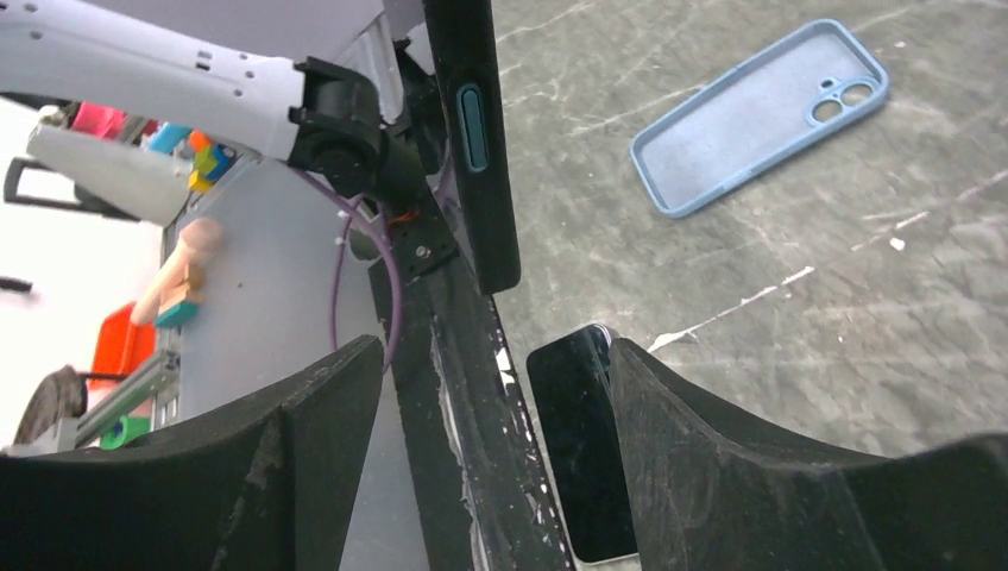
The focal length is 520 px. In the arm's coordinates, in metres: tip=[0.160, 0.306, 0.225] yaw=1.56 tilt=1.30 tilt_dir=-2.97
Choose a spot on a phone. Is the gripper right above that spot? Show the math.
Phone: at (568, 363)
Where the gripper would land: (699, 419)
Offset right in the picture ≈ -0.082 m
Offset up in the picture ≈ 0.043 m
Picture right, in the arm's axes = (cos(yaw), sin(yaw)) = (cos(1.56), sin(1.56)) = (0.011, 1.000)
Picture up, in the arm's axes = (-sin(yaw), cos(yaw)) = (-1.000, 0.011)
Move = offset right × picture right + offset up × picture up = -0.082 × (0.011, 1.000) + 0.043 × (-1.000, 0.011) = (-0.044, -0.082) m
New position = tip + move = (0.160, 0.306) + (-0.044, -0.082) = (0.116, 0.224) m
Length of the move = √((-0.044)² + (-0.082)²) = 0.093 m
Lined up (within 0.02 m)? 0.093 ≥ 0.02, so no
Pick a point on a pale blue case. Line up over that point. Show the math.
Pale blue case: at (743, 124)
Where the gripper would land: (699, 419)
Offset right in the picture ≈ 0.057 m
Offset up in the picture ≈ 0.190 m
Picture right, in the arm's axes = (cos(yaw), sin(yaw)) = (cos(1.56), sin(1.56)) = (0.011, 1.000)
Picture up, in the arm's axes = (-sin(yaw), cos(yaw)) = (-1.000, 0.011)
Move = offset right × picture right + offset up × picture up = 0.057 × (0.011, 1.000) + 0.190 × (-1.000, 0.011) = (-0.189, 0.059) m
New position = tip + move = (0.160, 0.306) + (-0.189, 0.059) = (-0.029, 0.365) m
Length of the move = √((-0.189)² + 0.059²) = 0.198 m
Already lined up (within 0.02 m)? 0.198 ≥ 0.02, so no
